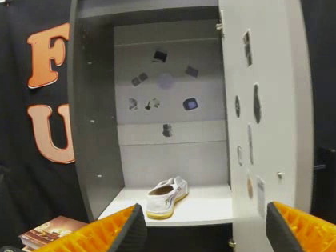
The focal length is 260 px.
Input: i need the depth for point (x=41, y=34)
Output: 99.1 centimeters
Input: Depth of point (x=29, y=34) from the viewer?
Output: 100.1 centimeters
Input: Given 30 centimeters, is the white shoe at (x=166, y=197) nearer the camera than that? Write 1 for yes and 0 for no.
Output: 0
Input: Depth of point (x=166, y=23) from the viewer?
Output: 78.2 centimeters
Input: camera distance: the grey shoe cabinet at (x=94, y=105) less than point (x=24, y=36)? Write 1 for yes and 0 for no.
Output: 1
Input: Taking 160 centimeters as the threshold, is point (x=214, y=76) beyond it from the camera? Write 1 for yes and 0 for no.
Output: 0
